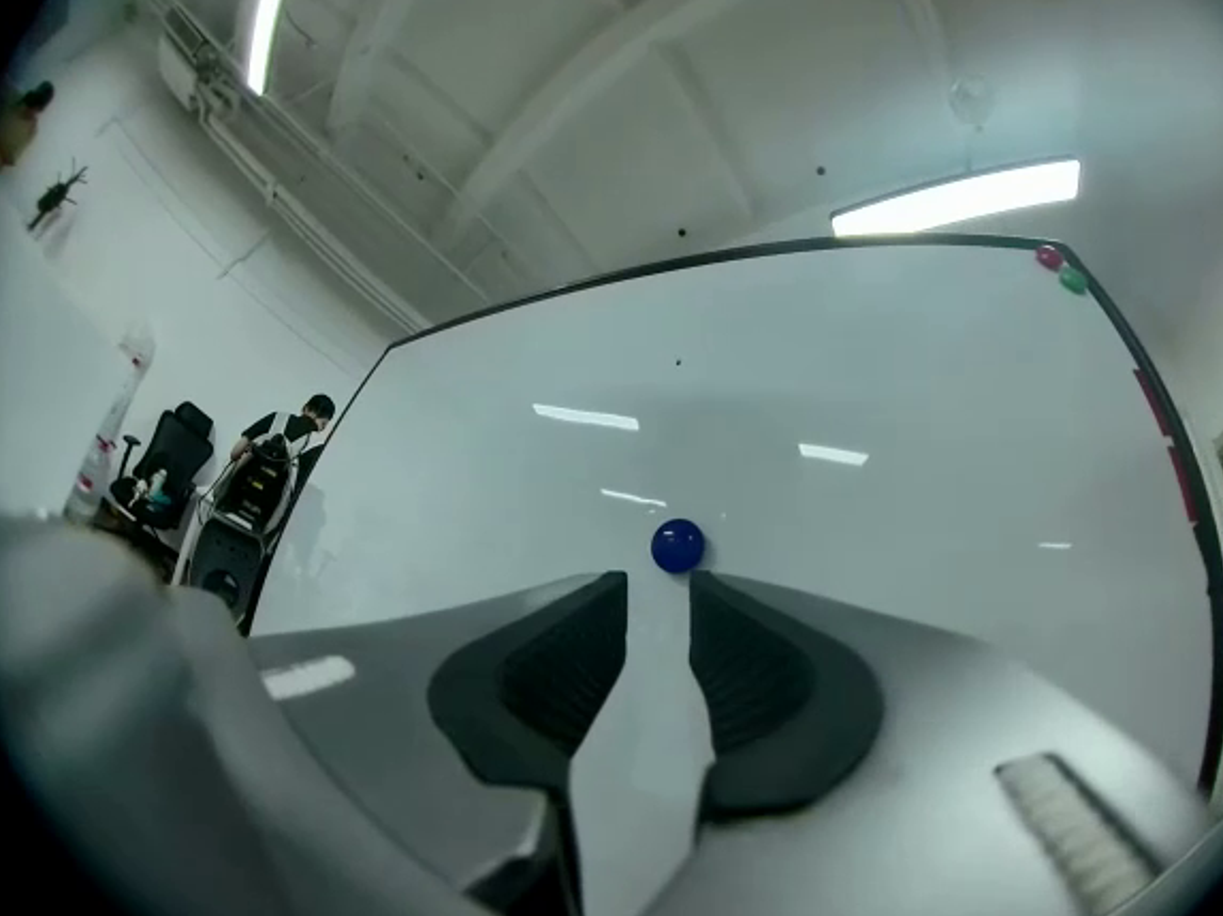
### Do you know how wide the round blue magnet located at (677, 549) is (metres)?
0.029m

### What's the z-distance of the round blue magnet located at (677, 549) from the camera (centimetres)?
16.3cm

